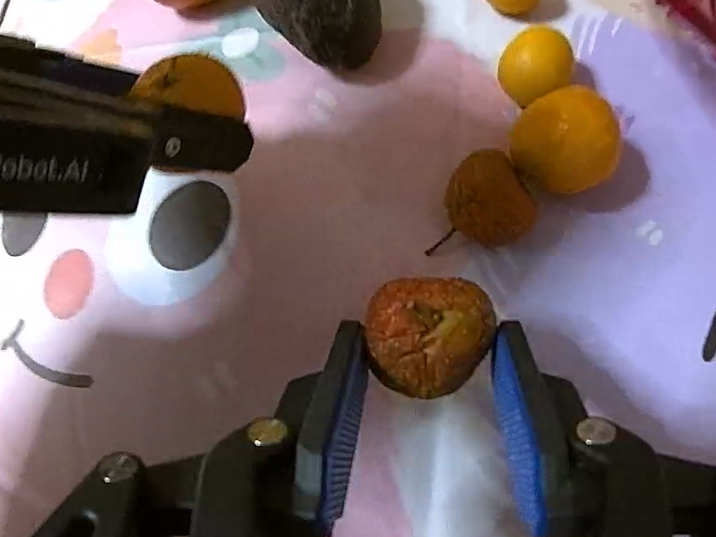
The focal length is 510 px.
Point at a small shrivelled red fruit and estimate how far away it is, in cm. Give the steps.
Location: (429, 336)
Edge pixels: (365, 338), (491, 338)
Span in the image = 491 - 365 = 126 px
Real span: about 2.7 cm
Depth = focal length * real span / span in the image = 510 * 2.7 / 126 = 10.9 cm
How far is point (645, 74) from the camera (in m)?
0.213
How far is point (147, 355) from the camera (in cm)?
17.0
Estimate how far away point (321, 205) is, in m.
0.194
